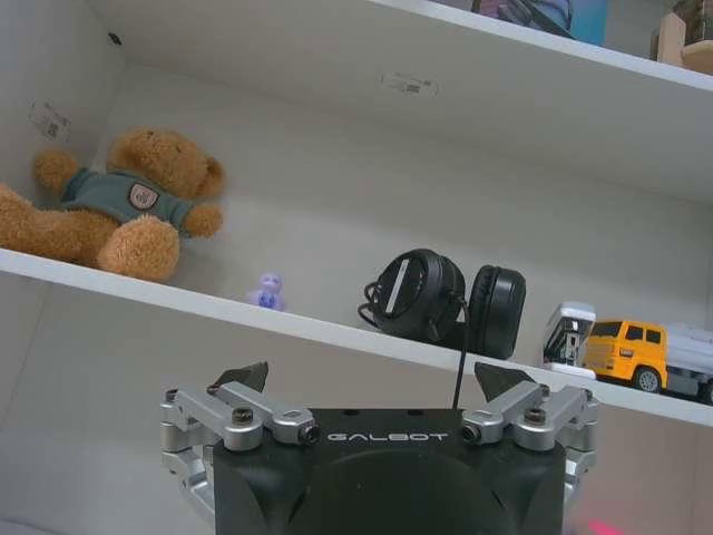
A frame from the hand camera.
1. Could you check if the spot at pixel x=507, y=138 is closer to the camera than 1000 millimetres? Return a boolean.
True
2. distance camera the spot at pixel x=500, y=35
A rough figure will do. Say it as you would aloud.
Four hundred forty-seven millimetres
3. Estimate how far from the lens the spot at pixel x=529, y=187 is. A rough figure will do. Say it as you would aloud.
Six hundred seventy-seven millimetres
